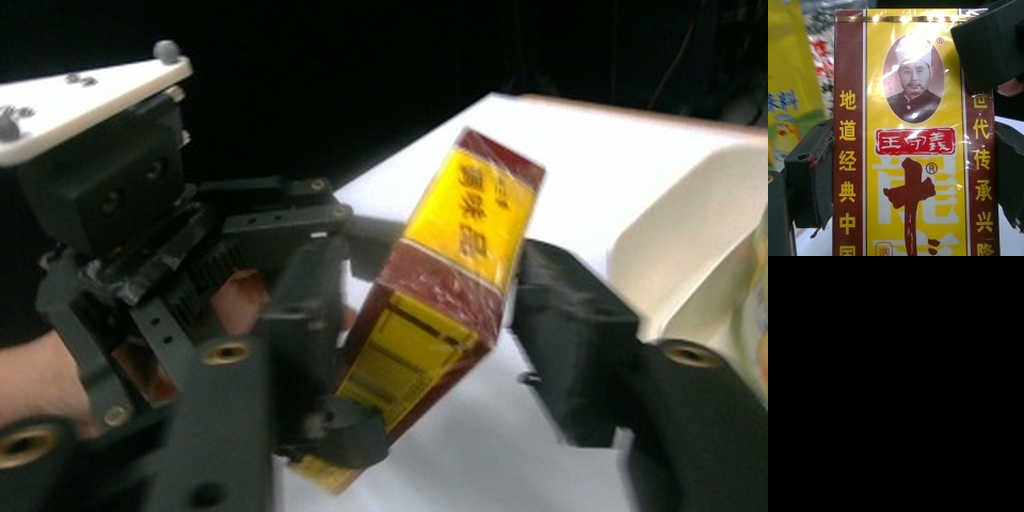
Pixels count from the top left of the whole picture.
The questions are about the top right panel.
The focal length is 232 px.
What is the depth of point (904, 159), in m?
0.076
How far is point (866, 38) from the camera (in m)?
0.081
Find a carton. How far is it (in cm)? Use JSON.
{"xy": [914, 140], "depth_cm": 7.7}
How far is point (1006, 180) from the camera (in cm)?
7.2
